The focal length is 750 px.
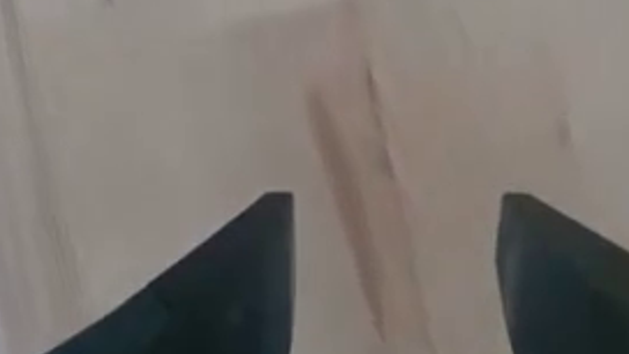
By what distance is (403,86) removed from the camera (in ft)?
0.65

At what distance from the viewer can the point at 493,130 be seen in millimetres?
195

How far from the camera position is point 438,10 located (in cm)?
19.5

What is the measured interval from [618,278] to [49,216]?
0.17 m

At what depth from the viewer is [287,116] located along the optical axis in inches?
7.97

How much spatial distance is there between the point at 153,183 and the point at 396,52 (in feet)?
0.25

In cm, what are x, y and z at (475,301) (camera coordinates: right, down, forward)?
(4.2, 3.3, 20.0)

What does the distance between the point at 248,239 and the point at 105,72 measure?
13.1 cm

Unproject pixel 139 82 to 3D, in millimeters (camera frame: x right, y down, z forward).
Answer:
(-48, -26, 207)

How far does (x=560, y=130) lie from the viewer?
193 mm

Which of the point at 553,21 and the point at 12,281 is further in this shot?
the point at 12,281

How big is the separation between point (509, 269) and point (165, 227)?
0.12 m

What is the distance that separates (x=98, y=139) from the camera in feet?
0.69

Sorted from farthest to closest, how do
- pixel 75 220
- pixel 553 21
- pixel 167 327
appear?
pixel 75 220 → pixel 553 21 → pixel 167 327

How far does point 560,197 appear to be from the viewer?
0.20 m

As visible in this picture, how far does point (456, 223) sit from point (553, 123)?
1.42 inches

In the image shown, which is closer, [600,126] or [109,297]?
[600,126]

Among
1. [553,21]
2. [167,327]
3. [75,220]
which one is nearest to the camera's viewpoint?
[167,327]

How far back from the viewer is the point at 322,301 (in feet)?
0.67

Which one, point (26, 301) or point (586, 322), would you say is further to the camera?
point (26, 301)

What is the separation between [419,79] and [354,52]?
19mm

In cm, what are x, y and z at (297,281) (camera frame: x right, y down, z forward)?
(-0.5, 2.8, 20.5)

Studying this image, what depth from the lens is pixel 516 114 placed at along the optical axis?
7.66 inches
